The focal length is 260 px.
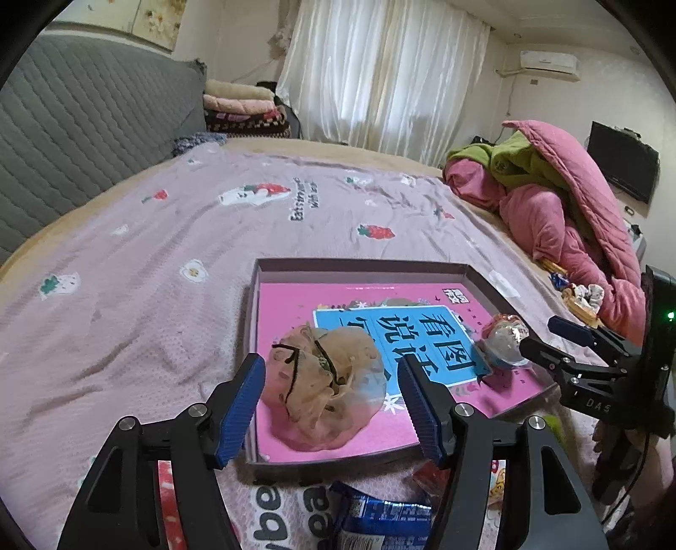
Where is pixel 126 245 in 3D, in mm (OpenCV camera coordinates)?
(-307, -67, 294)

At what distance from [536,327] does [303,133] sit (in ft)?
8.55

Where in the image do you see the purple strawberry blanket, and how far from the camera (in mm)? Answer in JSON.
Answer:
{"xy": [169, 262], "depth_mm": 278}

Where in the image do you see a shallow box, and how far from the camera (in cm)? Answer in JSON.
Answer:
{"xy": [363, 267], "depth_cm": 32.5}

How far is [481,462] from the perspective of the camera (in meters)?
0.05

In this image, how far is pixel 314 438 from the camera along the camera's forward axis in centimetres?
14.9

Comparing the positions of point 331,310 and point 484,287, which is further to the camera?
point 484,287

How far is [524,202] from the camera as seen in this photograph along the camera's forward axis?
1.930 feet

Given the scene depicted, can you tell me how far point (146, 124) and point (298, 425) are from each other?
1150mm

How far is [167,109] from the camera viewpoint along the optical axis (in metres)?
0.79

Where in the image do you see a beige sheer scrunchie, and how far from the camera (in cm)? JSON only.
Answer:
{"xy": [325, 384], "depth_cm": 15.9}

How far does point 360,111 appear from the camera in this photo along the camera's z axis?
222.8 cm

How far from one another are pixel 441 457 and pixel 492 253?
1.770 feet

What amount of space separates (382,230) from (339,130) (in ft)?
7.87

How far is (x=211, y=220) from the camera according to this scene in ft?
1.26

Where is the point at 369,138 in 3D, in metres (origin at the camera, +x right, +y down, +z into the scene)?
(0.371, -1.593, 2.407)

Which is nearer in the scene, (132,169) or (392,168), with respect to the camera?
(132,169)

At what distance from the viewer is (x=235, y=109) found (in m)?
1.35

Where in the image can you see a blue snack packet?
(380, 520)

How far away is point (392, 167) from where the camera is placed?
3.373 ft

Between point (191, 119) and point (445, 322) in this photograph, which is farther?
point (191, 119)
